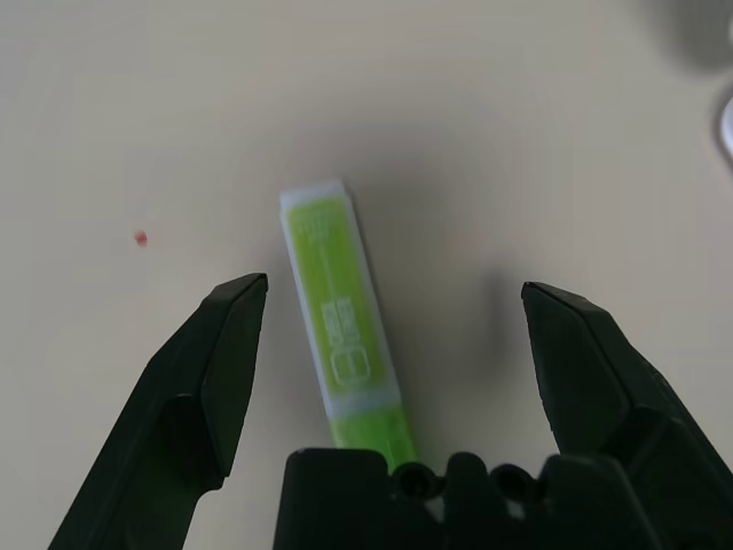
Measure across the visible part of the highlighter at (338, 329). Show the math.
Real size ≈ 2.5 cm
Edge pixels: (308, 337), (380, 319)
Size in the image = √((380 - 308)² + (337 - 319)²) = 74 px
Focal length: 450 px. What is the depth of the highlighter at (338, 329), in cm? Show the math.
Distance = focal length · real size / size in the image = 450 · 2.5 / 74 = 15.2 cm
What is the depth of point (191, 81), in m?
0.174
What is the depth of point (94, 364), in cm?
16.7
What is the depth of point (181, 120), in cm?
17.3
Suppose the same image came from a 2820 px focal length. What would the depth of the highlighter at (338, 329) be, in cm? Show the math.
Distance = focal length · real size / size in the image = 2820 · 2.5 / 74 = 95.3 cm
